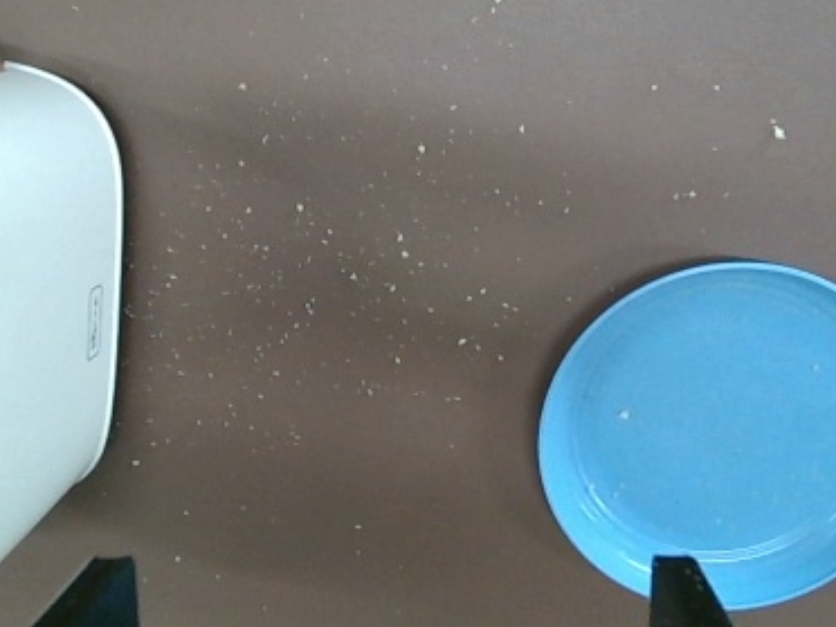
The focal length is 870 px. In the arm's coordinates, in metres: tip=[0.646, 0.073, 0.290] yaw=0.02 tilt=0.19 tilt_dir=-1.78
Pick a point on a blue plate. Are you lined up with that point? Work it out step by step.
Blue plate: at (731, 425)
Going straight down, the gripper lands at: (455, 213)
Offset right in the image ≈ 0.146 m
Offset up in the image ≈ -0.117 m
Image right, in the arm's axes = (cos(yaw), sin(yaw)) = (cos(0.02), sin(0.02)) = (1.000, 0.020)
Image up, in the arm's axes = (-sin(yaw), cos(yaw)) = (-0.020, 1.000)
Move = offset right * image right + offset up * image up = 0.146 * (1.000, 0.020) + (-0.117) * (-0.020, 1.000) = (0.148, -0.114) m
Target = tip + move = (0.646, 0.073) + (0.148, -0.114) = (0.794, -0.041) m
Distance to move = sqrt(0.148^2 + (-0.114)^2) = 0.187 m
Lined up (within 0.02 m)? 0.187 >= 0.02, so no
